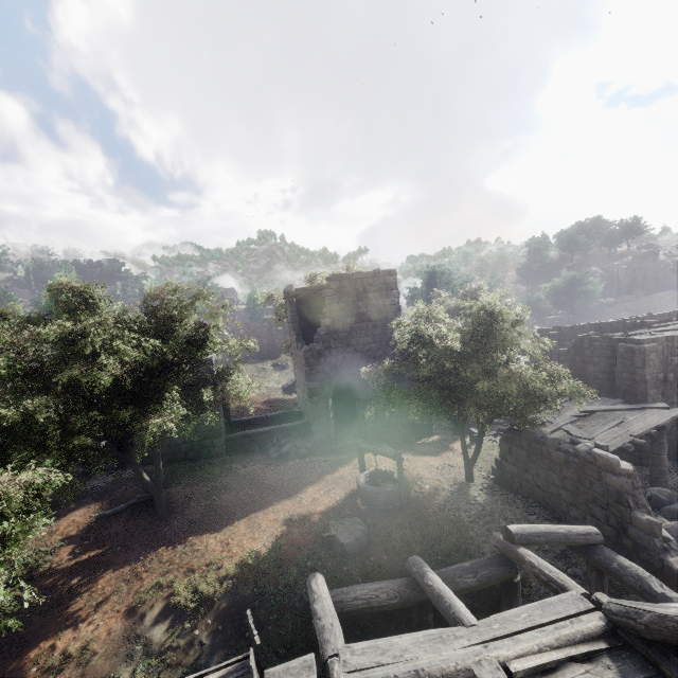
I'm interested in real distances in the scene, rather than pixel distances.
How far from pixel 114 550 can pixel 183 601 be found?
392 centimetres

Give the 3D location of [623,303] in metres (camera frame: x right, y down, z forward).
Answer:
(64.92, -8.10, 77.38)

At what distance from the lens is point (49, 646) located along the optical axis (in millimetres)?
8117

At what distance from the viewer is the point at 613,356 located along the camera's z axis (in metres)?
18.5

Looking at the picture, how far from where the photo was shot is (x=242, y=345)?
46.2ft

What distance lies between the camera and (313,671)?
16.0 ft

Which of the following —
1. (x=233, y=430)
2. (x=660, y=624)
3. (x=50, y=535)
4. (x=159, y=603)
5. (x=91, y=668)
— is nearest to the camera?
(x=660, y=624)

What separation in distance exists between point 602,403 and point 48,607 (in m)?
22.1

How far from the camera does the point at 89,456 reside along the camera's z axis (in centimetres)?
998

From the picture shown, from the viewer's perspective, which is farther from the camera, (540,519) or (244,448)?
(244,448)

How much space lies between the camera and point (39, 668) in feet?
24.9

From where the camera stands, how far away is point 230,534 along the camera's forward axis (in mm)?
11078

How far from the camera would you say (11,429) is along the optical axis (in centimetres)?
784

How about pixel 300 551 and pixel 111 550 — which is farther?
pixel 111 550

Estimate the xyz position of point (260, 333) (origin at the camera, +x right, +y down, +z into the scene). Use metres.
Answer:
(-12.19, -0.90, 52.38)

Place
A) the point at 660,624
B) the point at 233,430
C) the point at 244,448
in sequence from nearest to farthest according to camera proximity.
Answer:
the point at 660,624
the point at 244,448
the point at 233,430

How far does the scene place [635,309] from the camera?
2968 inches

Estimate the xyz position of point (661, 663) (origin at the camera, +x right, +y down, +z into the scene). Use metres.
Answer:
(4.44, 4.47, 4.67)

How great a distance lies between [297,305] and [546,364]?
1613cm

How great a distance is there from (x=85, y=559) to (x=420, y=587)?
34.0 ft

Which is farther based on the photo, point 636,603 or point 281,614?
point 281,614

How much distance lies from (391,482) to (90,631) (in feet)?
32.8

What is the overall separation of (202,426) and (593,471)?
16202mm
